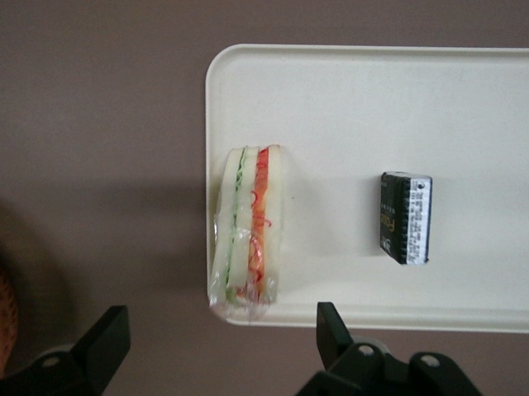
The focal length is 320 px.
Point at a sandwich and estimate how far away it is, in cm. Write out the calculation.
Location: (247, 233)
Endpoints: (215, 228), (281, 233)
Apparent size = √((281 − 215)² + (233 − 228)²) = 66 px
True size ≈ 5.2 cm
Depth = focal length × true size / apparent size = 320 × 5.2 / 66 = 25.2 cm
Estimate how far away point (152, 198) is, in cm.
31.7
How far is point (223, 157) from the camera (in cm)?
30.7
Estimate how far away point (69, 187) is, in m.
0.318
